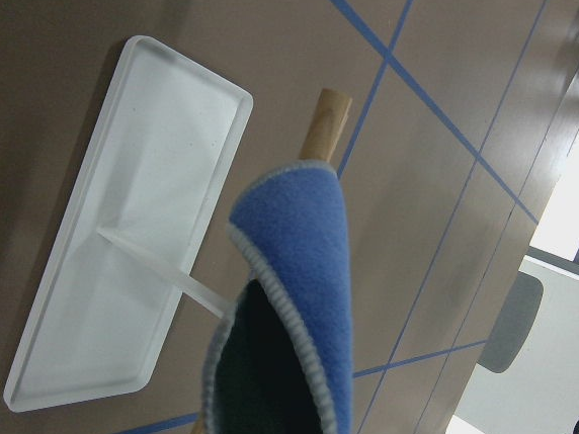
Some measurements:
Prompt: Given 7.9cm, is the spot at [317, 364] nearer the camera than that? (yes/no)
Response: No

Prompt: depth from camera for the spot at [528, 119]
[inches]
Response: 37.5in

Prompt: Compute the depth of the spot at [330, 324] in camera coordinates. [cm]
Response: 15.8cm

